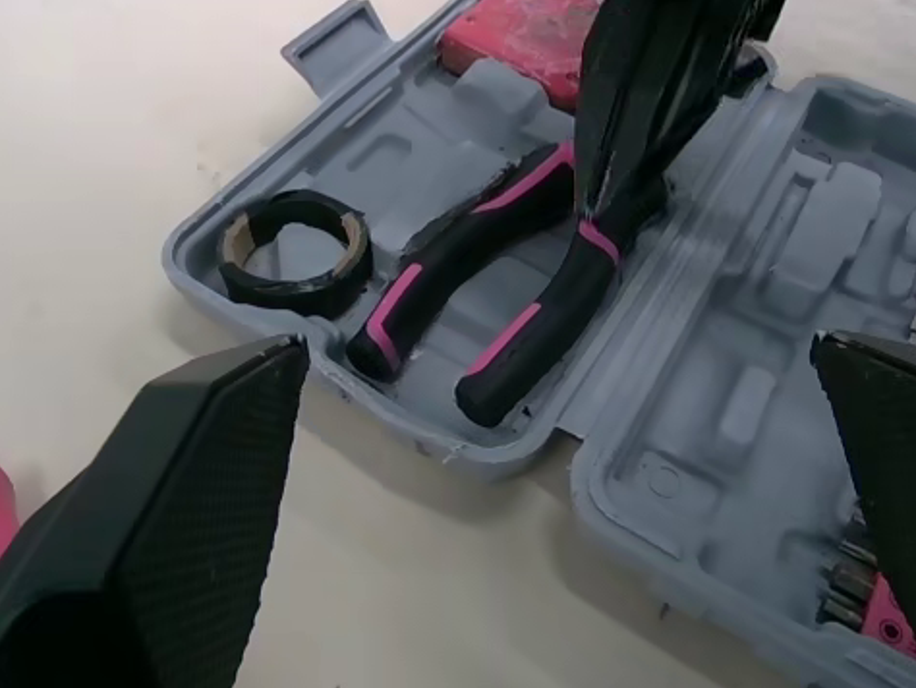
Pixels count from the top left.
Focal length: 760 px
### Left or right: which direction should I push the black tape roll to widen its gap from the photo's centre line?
left

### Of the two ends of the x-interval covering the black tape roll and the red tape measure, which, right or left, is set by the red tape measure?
right

